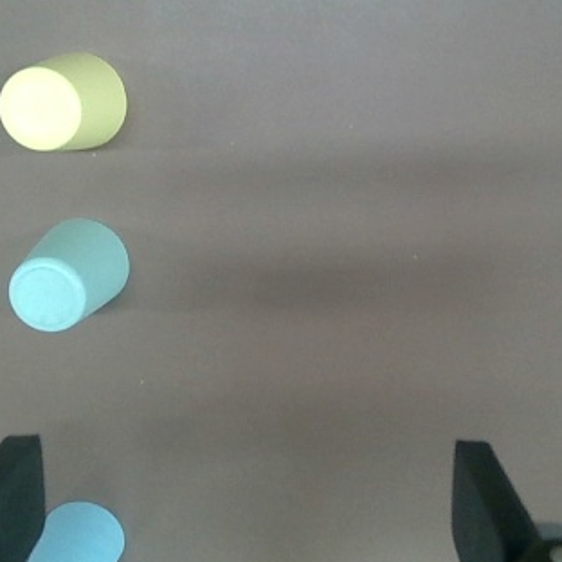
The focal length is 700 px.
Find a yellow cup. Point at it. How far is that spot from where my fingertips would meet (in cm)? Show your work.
Where the fingertips would meet: pixel (255, 456), depth ≈ 16.4 cm
Yellow cup: pixel (67, 101), depth ≈ 46.8 cm
Ahead = object depth - fingertip depth = 46.8 - 16.4 = 30.4 cm
Right of the fingertips ≈ -14.7 cm
Down from the fingertips ≈ -12.8 cm
Total distance = √(ahead² + right² + down²) = √(30.4² + (-14.7)² + (-12.8)²) = 36.1 cm
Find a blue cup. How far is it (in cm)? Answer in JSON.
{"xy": [74, 271], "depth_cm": 49.7}
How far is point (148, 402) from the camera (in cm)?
60.2
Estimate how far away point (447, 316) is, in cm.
57.6
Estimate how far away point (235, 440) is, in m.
0.606
